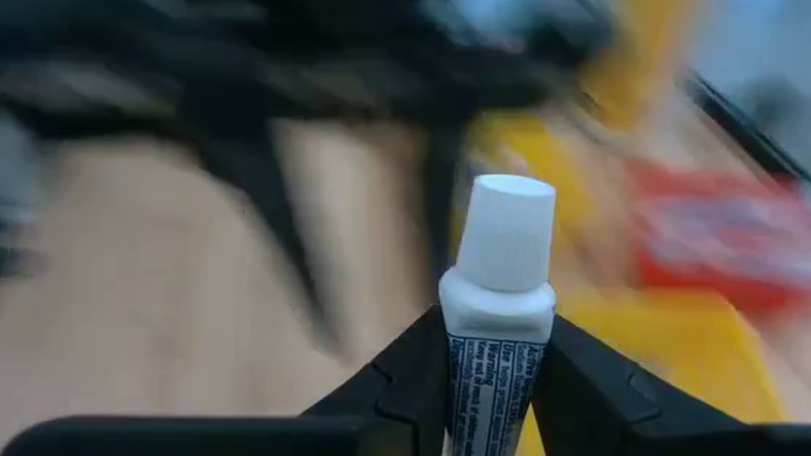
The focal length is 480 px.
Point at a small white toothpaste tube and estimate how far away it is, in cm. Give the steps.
Position in the image: (496, 292)
Opposite edges: (449, 338), (547, 338)
Size in pixels = 547 − 449 = 98 px
Actual size ≈ 1.8 cm
Distance = focal length × actual size / size in pixels = 480 × 1.8 / 98 = 8.8 cm
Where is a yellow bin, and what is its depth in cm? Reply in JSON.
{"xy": [676, 329], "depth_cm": 34.2}
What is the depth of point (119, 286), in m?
0.369
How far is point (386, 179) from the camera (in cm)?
46.3
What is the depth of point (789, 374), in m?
0.345
